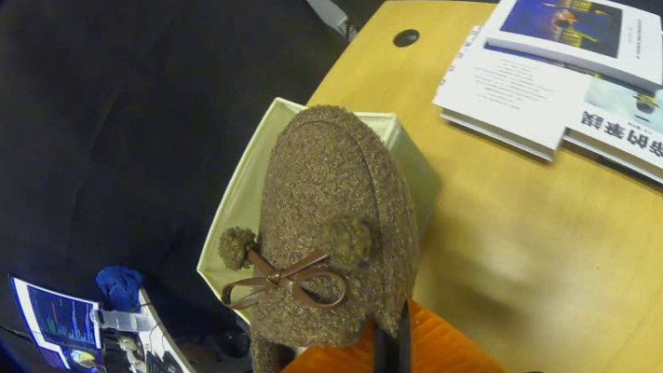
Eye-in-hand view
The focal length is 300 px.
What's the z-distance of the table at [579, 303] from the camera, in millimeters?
232

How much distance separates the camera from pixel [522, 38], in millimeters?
277

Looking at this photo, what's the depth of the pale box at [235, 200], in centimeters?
38.8

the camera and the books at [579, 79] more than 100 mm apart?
Yes.

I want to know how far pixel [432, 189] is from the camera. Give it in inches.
14.2

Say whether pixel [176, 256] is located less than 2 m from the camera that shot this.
Yes.

